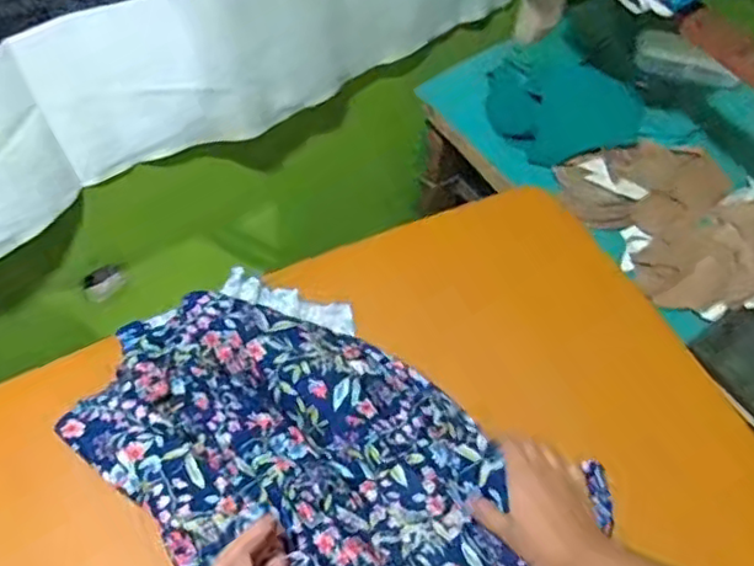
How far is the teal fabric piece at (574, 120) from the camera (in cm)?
99.2
